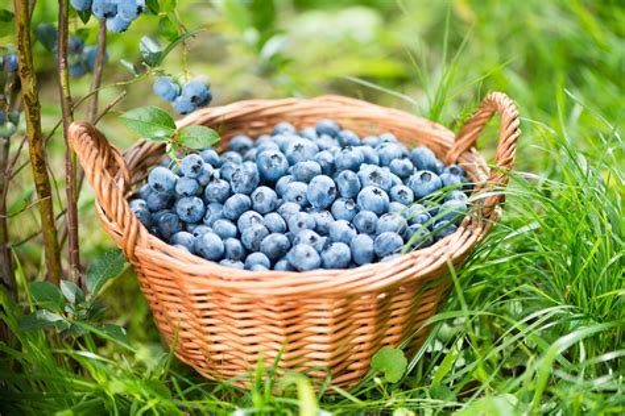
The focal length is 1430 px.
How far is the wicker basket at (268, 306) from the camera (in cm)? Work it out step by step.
Edge pixels: (69, 143), (520, 135)
Actual size ≈ 27.4 cm
Apparent size = √((520 - 69)² + (143 - 135)²) = 451 px
Distance from the camera = focal length · actual size / apparent size = 1430 · 27.4 / 451 = 86.9 cm
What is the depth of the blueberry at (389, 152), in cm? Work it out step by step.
Edge pixels: (376, 151), (407, 151)
Actual size ≈ 2.0 cm
Apparent size = 407 - 376 = 31 px
Distance from the camera = focal length · actual size / apparent size = 1430 · 2.0 / 31 = 92.3 cm
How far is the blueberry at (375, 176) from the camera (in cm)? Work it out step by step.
Edge pixels: (359, 177), (392, 177)
Actual size ≈ 2.1 cm
Apparent size = 392 - 359 = 33 px
Distance from the camera = focal length · actual size / apparent size = 1430 · 2.1 / 33 = 91.0 cm
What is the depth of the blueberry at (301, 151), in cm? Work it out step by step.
Edge pixels: (285, 154), (317, 146)
Actual size ≈ 2.2 cm
Apparent size = √((317 - 285)² + (154 - 146)²) = 33 px
Distance from the camera = focal length · actual size / apparent size = 1430 · 2.2 / 33 = 95.3 cm
